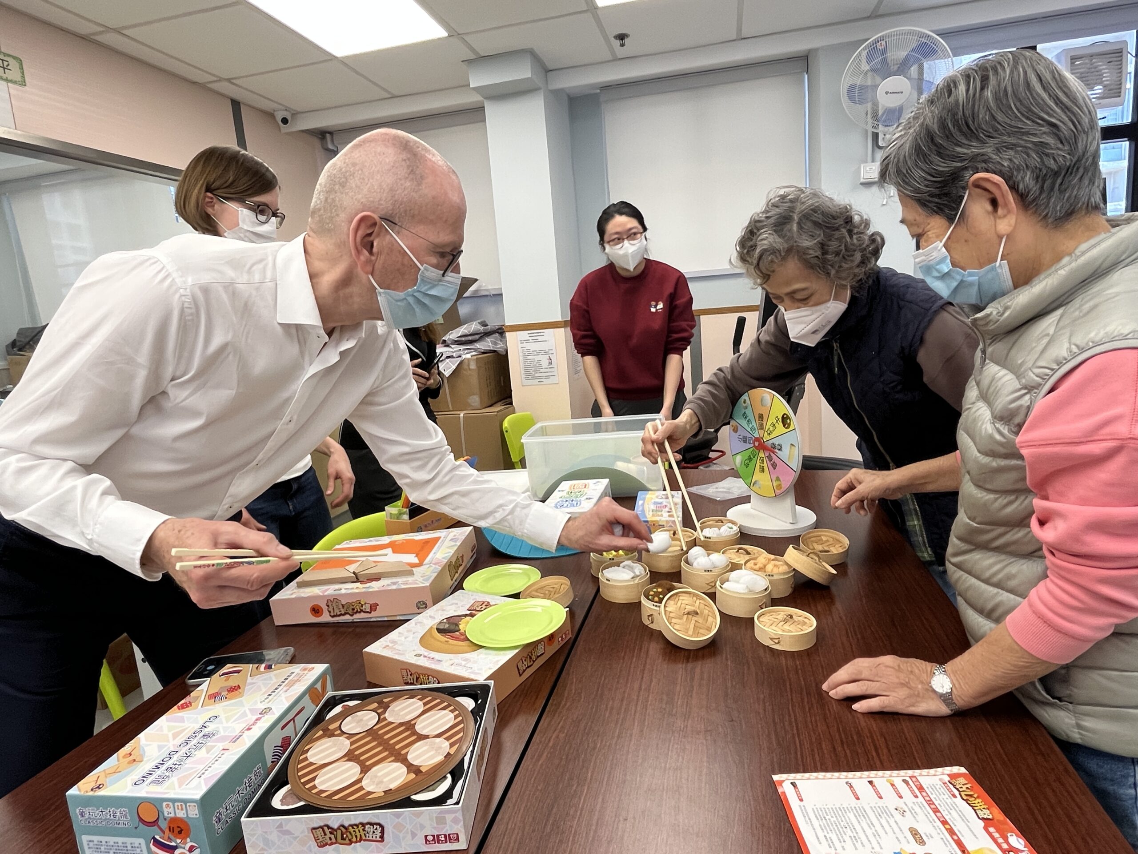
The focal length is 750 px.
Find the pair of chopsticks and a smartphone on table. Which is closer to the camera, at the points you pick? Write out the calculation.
Pair of chopsticks: at (258, 558), depth ≈ 82.5 cm
Smartphone on table: at (238, 658), depth ≈ 96.0 cm
Depths: 82.5 < 96.0
Closer to the camera: pair of chopsticks
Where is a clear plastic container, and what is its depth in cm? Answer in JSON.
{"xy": [590, 454], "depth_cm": 152.1}
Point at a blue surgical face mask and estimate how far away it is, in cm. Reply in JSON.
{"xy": [959, 278], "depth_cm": 84.9}
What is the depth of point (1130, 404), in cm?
65.8
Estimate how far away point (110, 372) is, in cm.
90.1
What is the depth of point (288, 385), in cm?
110.2
